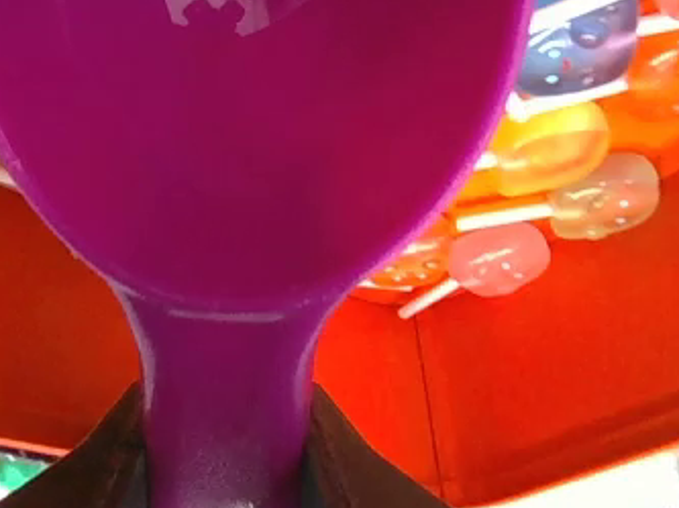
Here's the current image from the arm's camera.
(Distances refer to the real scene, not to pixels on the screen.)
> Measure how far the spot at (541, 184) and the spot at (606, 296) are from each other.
0.026 metres.
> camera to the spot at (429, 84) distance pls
0.097 metres.
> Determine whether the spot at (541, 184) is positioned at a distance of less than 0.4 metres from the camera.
Yes.
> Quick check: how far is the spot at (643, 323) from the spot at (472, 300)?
0.041 metres.
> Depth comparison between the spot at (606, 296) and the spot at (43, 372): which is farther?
The spot at (606, 296).
